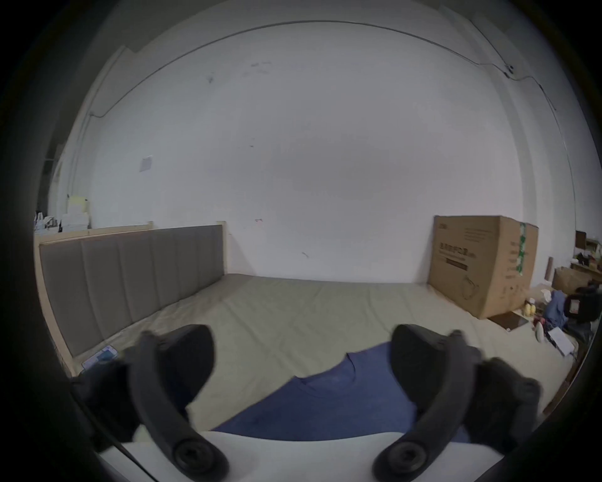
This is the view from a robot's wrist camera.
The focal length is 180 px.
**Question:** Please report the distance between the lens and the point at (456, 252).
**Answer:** The point at (456, 252) sits about 78.4 centimetres away.

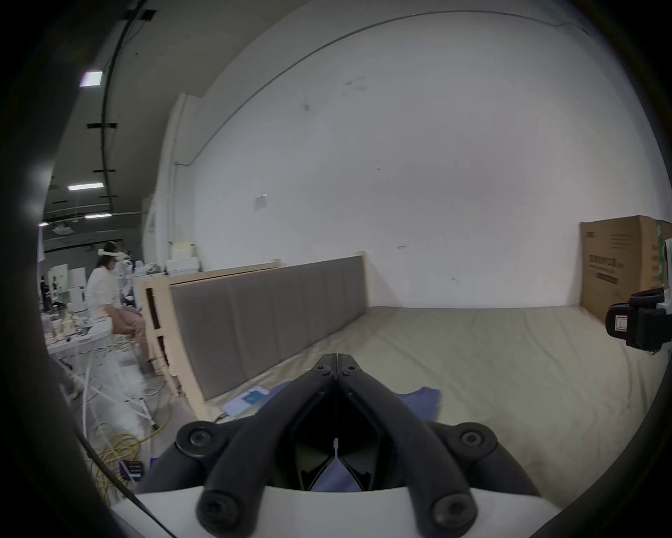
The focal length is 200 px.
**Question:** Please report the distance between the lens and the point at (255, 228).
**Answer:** The point at (255, 228) sits about 198.0 centimetres away.

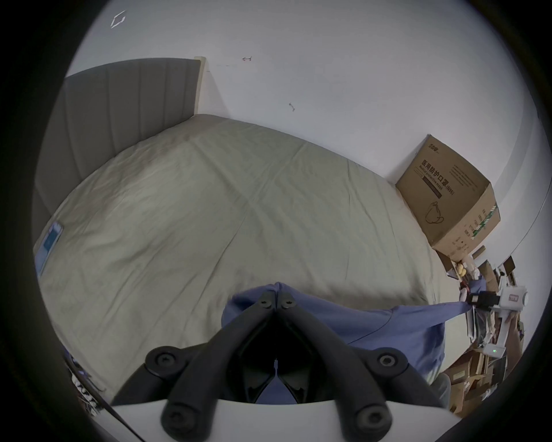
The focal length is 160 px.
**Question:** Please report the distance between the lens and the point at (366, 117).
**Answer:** The point at (366, 117) sits about 75.1 centimetres away.

